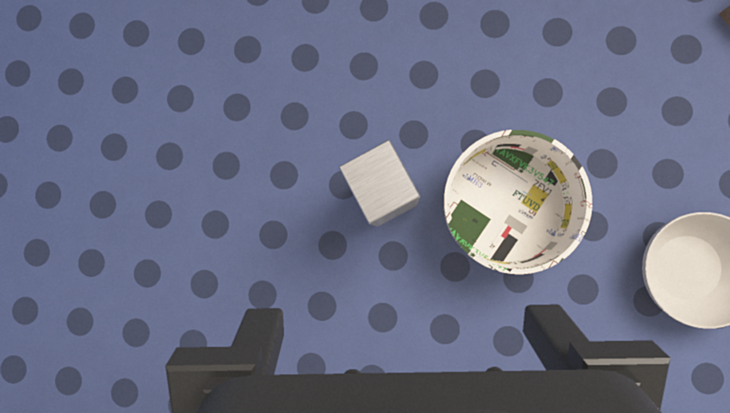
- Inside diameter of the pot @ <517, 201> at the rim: 4.1 inches
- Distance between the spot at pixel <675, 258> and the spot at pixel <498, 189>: 6.3 inches
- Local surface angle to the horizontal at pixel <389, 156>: 0 deg
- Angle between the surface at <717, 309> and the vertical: 43 deg
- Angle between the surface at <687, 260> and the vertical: 90 deg
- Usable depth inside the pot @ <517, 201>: 1.8 inches
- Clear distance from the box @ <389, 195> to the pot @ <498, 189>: 0.8 inches
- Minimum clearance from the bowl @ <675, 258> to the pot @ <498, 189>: 2.4 inches
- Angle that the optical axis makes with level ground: 84 deg
